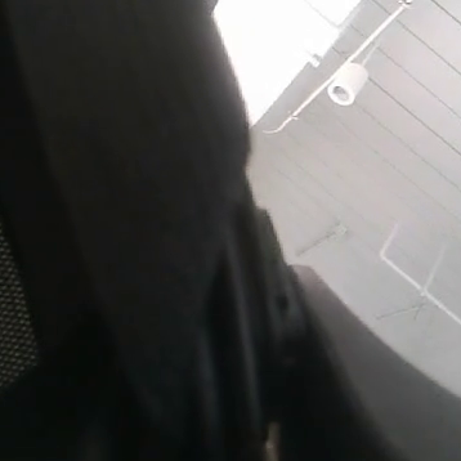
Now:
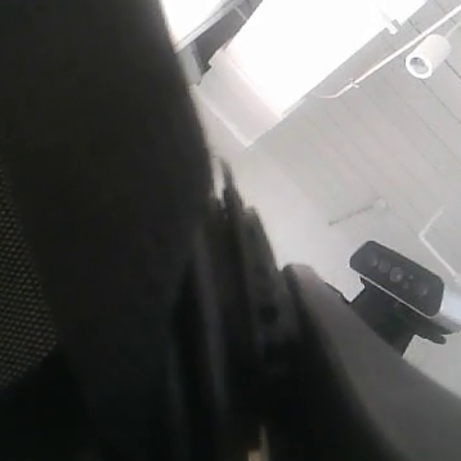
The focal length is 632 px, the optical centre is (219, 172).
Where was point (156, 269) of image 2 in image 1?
moved
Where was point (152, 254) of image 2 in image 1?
moved
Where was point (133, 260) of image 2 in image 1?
moved
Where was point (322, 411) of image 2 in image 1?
on the gripper
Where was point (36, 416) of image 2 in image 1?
on the gripper
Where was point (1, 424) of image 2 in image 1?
on the gripper
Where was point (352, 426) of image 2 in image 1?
on the gripper
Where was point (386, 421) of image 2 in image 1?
on the gripper
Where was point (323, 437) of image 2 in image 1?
on the gripper
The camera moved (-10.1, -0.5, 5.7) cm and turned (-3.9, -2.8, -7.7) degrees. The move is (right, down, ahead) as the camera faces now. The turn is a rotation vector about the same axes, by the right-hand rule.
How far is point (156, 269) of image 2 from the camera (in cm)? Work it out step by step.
In image 1: it moved, so can't triangulate
Depth ≈ 7.7 cm
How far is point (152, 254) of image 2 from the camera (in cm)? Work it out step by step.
In image 1: it moved, so can't triangulate
Depth ≈ 7.6 cm
